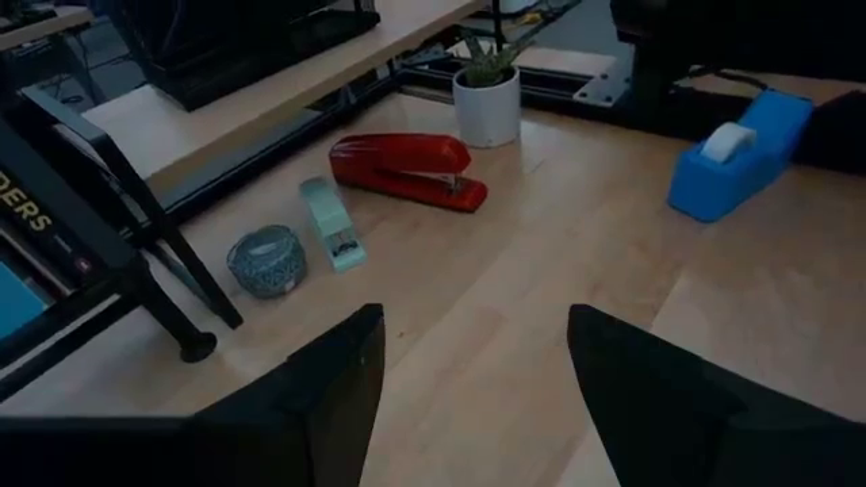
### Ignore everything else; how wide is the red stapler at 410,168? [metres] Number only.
0.068

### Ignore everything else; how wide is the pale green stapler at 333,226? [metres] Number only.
0.030

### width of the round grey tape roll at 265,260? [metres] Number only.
0.060

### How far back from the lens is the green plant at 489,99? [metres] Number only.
0.467

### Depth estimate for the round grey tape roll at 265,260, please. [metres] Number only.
0.365

